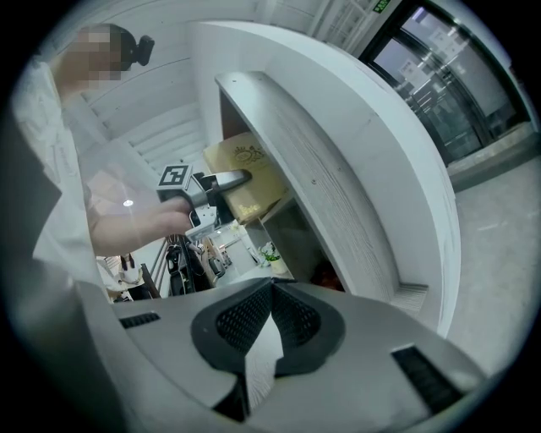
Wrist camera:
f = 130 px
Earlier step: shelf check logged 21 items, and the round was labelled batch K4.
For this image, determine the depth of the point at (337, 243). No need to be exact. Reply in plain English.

The distance from the camera to the point at (337, 243) is 0.16 m.

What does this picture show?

A wide-angle view from a gripper shows a person using another gripper with a square marker near a yellow object at a pale shelf.

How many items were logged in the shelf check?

21 items

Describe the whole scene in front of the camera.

A person in a light top, with a blurred face and a head-mounted device, stands on the left holding a gripper with a black-and-white square marker on it. The marked gripper is at a yellow, flat-faced object beside a pale shelf or cabinet with a curved-looking white edge. Another gripper's dark, textured jaws fill the bottom of the view, and there is a dark-framed glass door or window at the upper right.

